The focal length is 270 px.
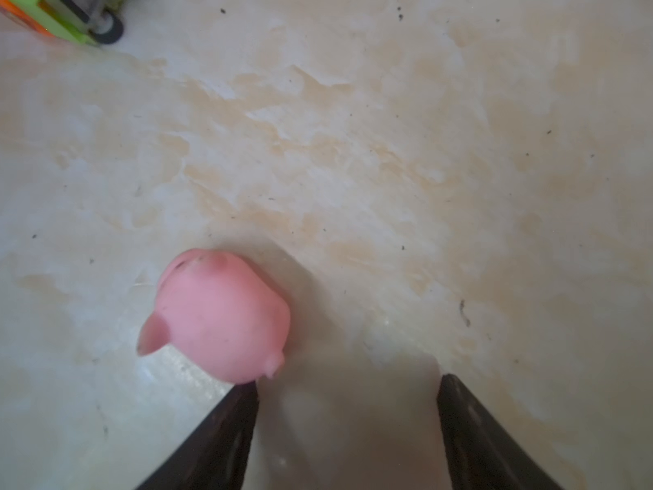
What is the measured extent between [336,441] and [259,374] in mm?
39

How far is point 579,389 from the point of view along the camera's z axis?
0.096m

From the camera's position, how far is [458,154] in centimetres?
10.8

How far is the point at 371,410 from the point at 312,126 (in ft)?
0.347

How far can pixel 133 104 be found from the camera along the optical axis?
0.389 ft

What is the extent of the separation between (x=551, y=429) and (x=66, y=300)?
0.185 m

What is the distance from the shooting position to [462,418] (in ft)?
0.249

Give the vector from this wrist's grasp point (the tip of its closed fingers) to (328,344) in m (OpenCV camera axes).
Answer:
(-0.005, -0.012, 0.008)

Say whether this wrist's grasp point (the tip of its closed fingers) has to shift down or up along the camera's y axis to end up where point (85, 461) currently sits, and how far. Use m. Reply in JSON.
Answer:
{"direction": "down", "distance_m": 0.024}

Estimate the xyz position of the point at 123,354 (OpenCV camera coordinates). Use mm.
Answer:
(-75, 38, 109)

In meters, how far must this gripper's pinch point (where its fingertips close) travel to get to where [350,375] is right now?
0.007

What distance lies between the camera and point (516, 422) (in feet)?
0.318

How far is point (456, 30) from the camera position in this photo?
0.370 ft

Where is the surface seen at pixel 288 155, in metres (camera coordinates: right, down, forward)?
(-0.015, -0.035, 0.112)

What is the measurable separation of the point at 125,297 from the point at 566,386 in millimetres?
168

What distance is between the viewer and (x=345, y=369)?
10.3 centimetres

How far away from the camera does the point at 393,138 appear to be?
110 millimetres

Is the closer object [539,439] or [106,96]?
[539,439]

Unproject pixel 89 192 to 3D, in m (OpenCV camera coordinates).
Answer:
(-0.094, -0.020, 0.116)

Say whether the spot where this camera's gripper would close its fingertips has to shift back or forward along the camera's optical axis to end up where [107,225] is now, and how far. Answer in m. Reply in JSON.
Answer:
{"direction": "forward", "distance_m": 0.018}

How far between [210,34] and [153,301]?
0.352 ft

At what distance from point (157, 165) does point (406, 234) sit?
10.4 cm

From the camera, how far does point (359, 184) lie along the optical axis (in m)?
0.109
